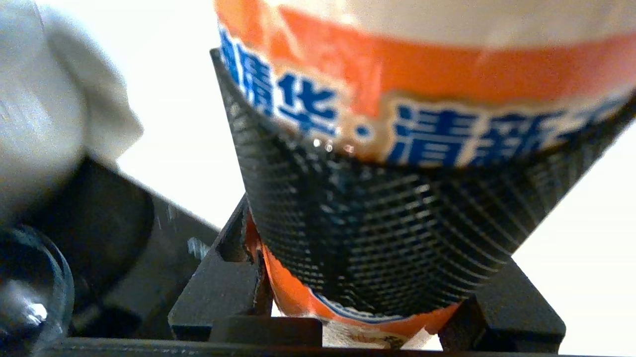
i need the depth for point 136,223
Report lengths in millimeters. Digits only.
270
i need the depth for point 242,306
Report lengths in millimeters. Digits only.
78
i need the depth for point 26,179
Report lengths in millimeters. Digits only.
262
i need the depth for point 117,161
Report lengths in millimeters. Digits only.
329
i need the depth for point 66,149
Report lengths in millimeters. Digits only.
290
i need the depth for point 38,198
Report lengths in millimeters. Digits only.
277
